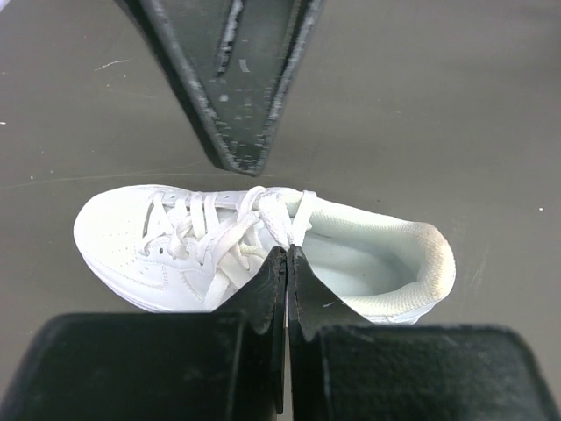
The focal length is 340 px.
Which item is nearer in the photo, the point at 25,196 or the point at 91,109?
the point at 25,196

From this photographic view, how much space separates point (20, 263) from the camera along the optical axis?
0.316 meters

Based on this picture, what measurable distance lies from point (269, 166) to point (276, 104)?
0.717 ft

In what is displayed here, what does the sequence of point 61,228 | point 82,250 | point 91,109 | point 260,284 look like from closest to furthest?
point 260,284 < point 82,250 < point 61,228 < point 91,109

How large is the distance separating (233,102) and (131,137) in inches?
11.52

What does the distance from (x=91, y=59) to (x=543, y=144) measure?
502 mm

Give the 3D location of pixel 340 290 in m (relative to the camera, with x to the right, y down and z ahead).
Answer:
(0.041, 0.059, 0.255)

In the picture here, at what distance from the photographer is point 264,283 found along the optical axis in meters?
0.100

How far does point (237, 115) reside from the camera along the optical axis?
11.3cm

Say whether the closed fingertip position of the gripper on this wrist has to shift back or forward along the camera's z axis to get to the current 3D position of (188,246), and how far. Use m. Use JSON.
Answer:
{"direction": "forward", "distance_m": 0.068}

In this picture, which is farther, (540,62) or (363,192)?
(540,62)

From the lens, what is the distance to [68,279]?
0.307 metres

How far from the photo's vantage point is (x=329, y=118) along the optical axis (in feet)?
1.147

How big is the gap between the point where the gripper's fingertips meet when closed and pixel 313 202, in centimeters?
6.1

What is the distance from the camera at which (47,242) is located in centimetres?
32.2

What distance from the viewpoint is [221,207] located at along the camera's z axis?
0.213 m

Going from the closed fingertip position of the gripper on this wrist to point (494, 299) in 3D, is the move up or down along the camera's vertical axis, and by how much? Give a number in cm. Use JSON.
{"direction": "down", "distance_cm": 5.2}

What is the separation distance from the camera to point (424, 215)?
30.4 cm

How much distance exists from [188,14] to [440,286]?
0.161 m

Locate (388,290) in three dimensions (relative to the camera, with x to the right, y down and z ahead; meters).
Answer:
(0.076, 0.058, 0.251)

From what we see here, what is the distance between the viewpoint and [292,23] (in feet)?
0.360

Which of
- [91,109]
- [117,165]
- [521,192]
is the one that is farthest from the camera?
[91,109]

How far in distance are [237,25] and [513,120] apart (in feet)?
1.086

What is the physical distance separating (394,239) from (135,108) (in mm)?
314

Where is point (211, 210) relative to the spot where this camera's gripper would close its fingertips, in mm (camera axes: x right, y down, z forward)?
(-47, -19, 65)

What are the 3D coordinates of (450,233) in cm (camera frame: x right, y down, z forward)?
(14.4, 2.0, 29.6)

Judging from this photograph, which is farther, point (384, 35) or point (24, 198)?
point (384, 35)
